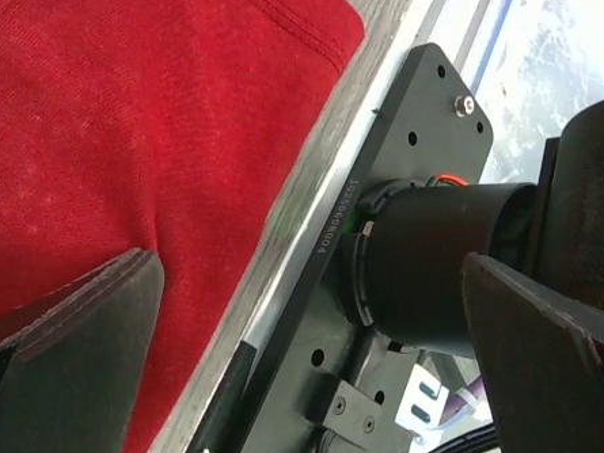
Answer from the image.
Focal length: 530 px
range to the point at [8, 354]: 3.2 inches.
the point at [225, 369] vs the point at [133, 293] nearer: The point at [133, 293].
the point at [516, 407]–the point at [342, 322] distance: 3.6 inches.
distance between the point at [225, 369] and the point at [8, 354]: 4.0 inches.
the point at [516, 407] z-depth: 4.4 inches.
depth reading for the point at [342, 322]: 7.8 inches.
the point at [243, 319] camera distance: 7.1 inches.
